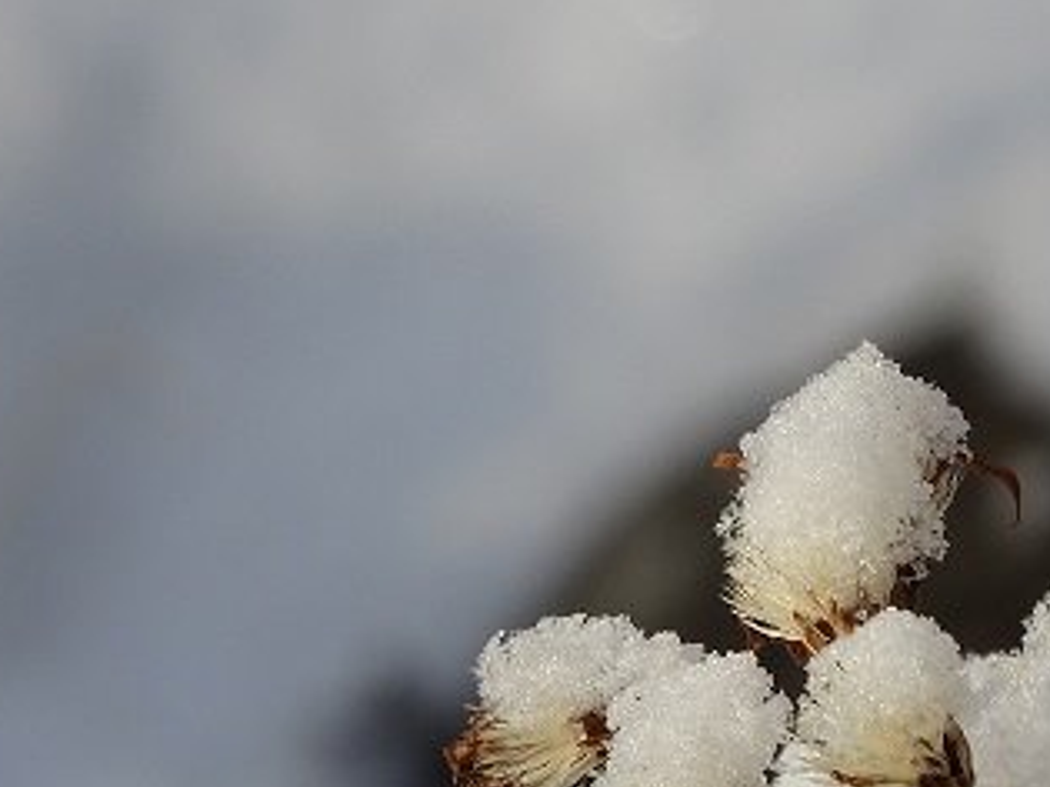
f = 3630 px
Question: Give me the width of the snow clump located at (841, 498), please.
Answer: 1.2 cm

Question: Roughly how far is the snow clump located at (841, 498) from the dried seed head located at (541, 715) in the actual scene?
Answer: 2.1 cm

